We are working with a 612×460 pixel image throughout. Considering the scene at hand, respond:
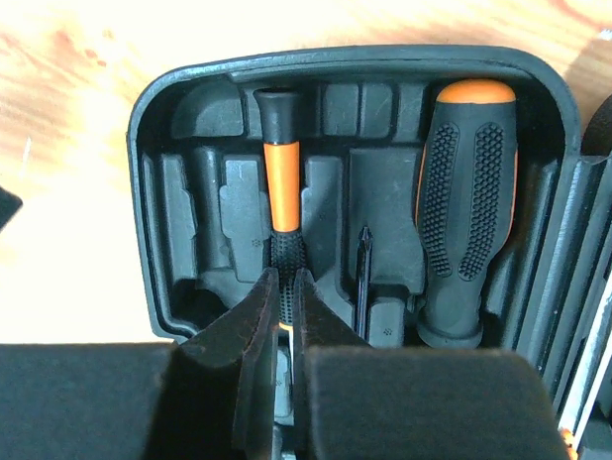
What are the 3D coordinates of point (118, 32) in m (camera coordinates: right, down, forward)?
(-0.072, -0.076, 0.146)

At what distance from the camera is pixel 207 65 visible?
115 mm

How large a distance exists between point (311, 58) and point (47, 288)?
0.187 metres

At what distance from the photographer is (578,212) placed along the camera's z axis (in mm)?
121

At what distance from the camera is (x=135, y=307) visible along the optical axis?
0.661 feet

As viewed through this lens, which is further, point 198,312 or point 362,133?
point 198,312

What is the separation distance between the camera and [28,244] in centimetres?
19.3

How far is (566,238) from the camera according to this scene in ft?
0.408

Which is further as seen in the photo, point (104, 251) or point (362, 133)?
point (104, 251)

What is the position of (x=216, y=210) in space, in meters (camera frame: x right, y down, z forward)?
(-0.034, -0.007, 0.147)

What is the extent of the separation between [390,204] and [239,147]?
0.058 meters

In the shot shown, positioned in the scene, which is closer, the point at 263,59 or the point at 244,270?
the point at 263,59

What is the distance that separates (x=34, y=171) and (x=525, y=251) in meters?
0.207

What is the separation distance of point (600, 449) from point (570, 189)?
5.04 inches

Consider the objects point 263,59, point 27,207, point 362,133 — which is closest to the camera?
point 263,59

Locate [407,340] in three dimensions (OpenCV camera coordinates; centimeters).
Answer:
(4.1, 4.5, 15.5)

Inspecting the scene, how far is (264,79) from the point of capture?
0.120 metres

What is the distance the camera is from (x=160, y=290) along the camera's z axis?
148 millimetres

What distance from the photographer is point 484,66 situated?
10.7 cm

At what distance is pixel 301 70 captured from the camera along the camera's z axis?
0.372ft

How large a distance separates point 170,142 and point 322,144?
54 mm

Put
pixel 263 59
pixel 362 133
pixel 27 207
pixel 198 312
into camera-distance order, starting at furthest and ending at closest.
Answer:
1. pixel 27 207
2. pixel 198 312
3. pixel 362 133
4. pixel 263 59

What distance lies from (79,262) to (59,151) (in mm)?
57
